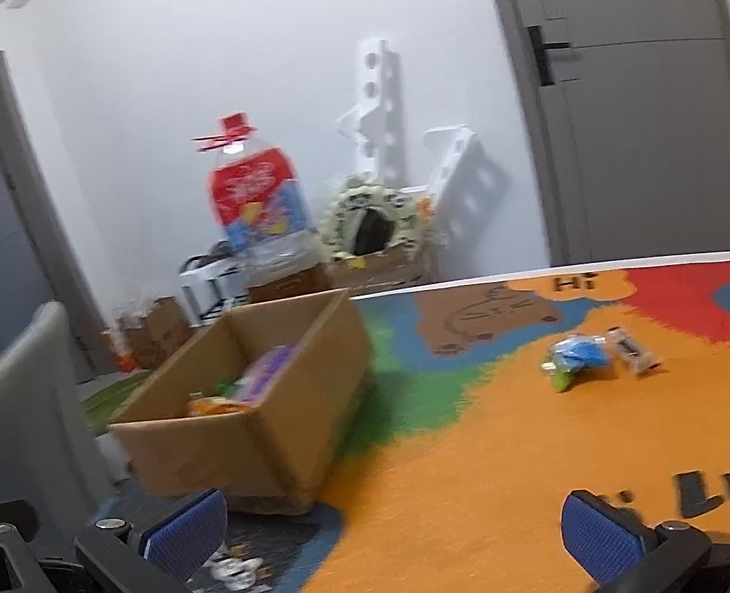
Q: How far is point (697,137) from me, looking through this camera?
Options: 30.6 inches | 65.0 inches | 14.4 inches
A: 65.0 inches
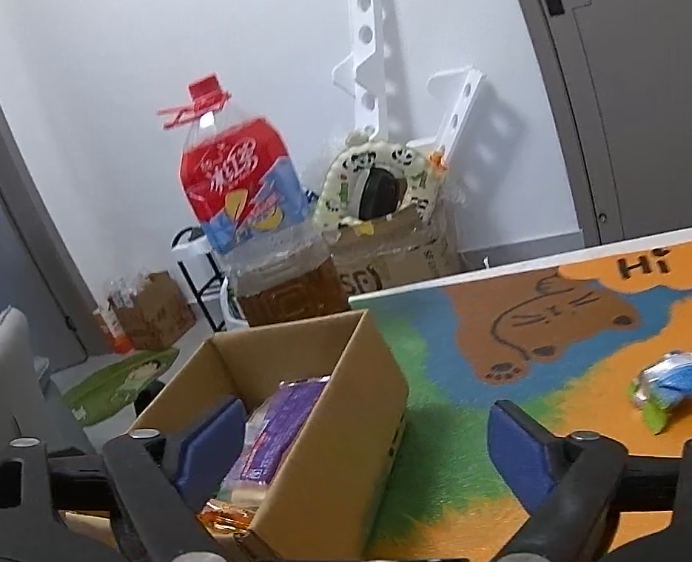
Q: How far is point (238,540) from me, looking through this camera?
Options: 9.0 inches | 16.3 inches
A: 9.0 inches
